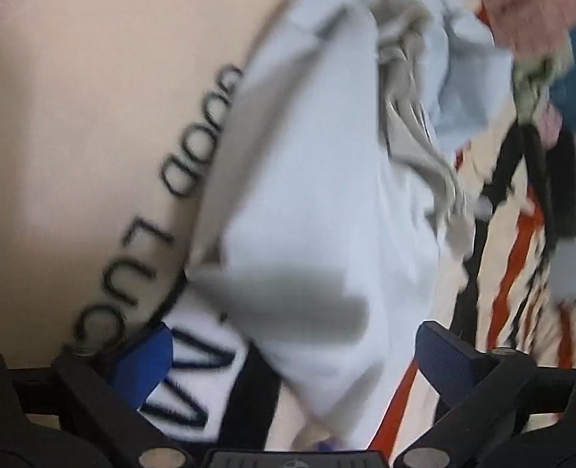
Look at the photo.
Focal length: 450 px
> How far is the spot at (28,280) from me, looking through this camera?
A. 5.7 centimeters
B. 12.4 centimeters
B.
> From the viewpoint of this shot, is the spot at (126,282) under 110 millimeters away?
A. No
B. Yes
A.
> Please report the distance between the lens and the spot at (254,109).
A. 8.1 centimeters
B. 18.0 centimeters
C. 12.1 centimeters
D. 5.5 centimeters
B.
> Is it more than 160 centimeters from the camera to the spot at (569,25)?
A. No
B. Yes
A.
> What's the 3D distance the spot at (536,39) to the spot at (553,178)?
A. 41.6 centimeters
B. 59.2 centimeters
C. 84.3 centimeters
C.
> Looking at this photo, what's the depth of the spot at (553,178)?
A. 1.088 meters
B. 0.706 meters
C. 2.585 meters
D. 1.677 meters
D.
